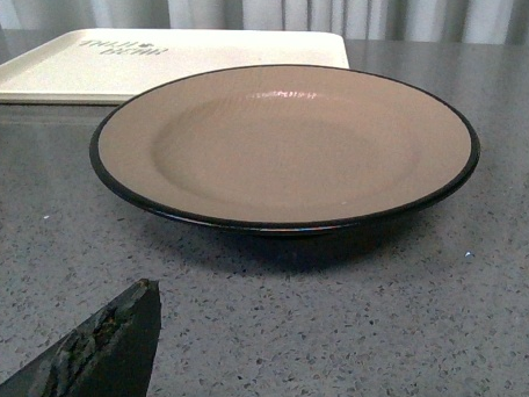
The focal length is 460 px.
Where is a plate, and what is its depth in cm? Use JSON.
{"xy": [269, 149], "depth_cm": 32.0}
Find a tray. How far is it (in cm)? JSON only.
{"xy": [102, 65], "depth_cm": 55.3}
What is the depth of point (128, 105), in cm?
30.0
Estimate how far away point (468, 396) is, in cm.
17.9
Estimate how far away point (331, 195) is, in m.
0.277
